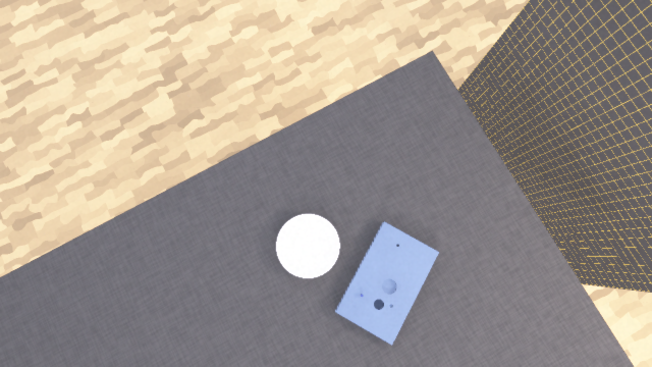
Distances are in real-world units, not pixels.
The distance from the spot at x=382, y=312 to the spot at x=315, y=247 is 14.7 centimetres.
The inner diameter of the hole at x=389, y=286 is 2.3 centimetres.
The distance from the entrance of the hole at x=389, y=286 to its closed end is 0.5 centimetres.
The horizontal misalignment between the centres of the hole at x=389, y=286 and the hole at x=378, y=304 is 3.2 centimetres.
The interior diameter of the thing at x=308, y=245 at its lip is 9.9 centimetres.
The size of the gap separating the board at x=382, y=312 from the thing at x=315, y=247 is 3.8 centimetres.
